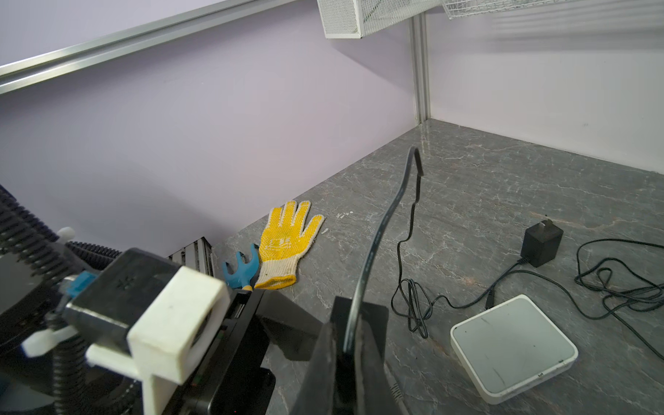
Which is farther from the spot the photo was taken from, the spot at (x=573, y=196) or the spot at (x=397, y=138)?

spot at (x=397, y=138)

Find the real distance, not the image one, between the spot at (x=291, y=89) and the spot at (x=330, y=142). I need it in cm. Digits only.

17

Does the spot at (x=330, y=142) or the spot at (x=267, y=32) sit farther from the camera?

spot at (x=330, y=142)

